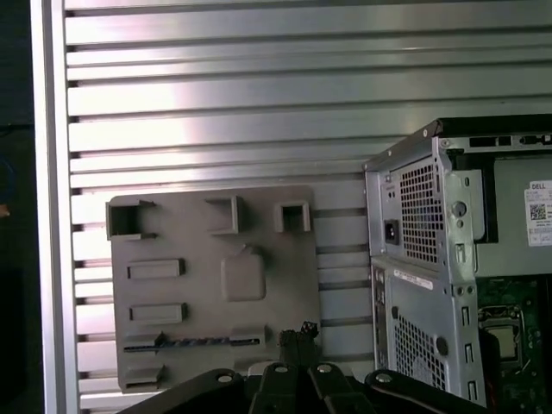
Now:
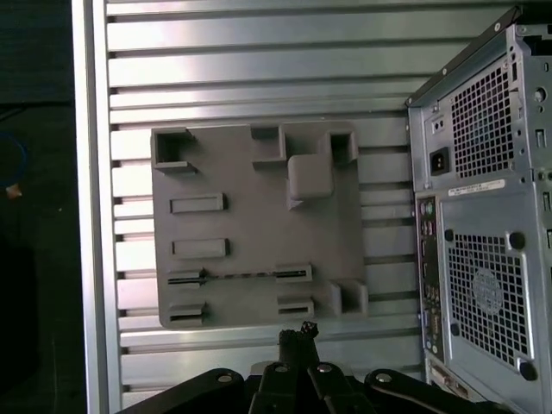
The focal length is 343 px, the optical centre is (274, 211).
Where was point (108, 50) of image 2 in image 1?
[69, 115]
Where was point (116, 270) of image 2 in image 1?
[77, 333]
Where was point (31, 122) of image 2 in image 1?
[20, 142]
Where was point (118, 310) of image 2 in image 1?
[78, 373]
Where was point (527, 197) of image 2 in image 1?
[448, 308]
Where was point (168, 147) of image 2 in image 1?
[127, 213]
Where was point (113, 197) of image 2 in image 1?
[74, 261]
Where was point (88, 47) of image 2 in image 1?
[50, 112]
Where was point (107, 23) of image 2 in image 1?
[68, 88]
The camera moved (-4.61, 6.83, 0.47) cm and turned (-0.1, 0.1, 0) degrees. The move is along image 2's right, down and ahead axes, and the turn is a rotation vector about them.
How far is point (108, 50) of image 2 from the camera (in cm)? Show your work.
Match in image 1: (69, 115)
Lens distortion: small
With the camera's turn undone = (69, 115) rotated by (0.1, -0.1, 0) degrees = (68, 114)
Disparity in y = 114 − 50 = 64 px
Pixels from centre = 114 − 211 = -97 px
Depth = (focal length × move down − pixels from centre × move ahead) ÷ disparity = (343 × 6.83 − (-97) × 0.47) ÷ 64 = (2342.69 − (-45.59)) ÷ 64 = 2388.28 ÷ 64 = 37.3 cm
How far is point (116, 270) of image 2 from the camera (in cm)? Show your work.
Match in image 1: (77, 333)
Lens distortion: small
With the camera's turn undone = (77, 333) rotated by (0.1, -0.1, 0) degrees = (76, 332)
Disparity in y = 332 − 270 = 62 px
Pixels from centre = 332 − 211 = 121 px
Depth = (focal length × move down − pixels from centre × move ahead) ÷ disparity = (343 × 6.83 − 121 × 0.47) ÷ 62 = (2342.69 − 56.87) ÷ 62 = 2285.82 ÷ 62 = 36.9 cm
